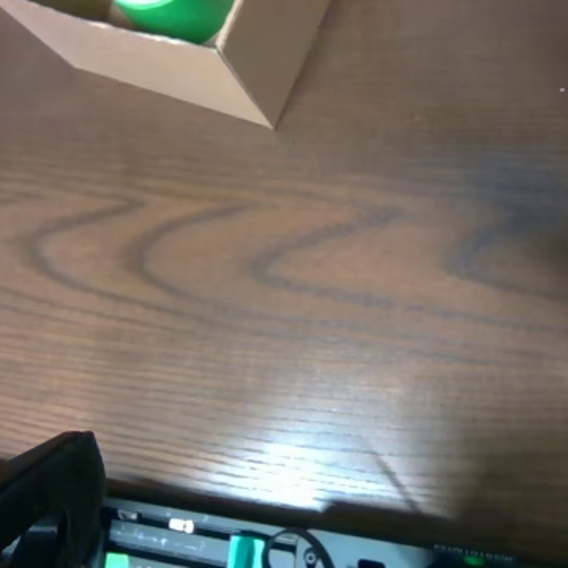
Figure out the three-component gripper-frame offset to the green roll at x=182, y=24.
Left: 11.0 centimeters / up: 8.7 centimeters / forward: 31.3 centimeters

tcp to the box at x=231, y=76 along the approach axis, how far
25.8 centimeters

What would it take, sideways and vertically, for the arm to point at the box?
Left: 6.8 centimeters / up: 5.6 centimeters

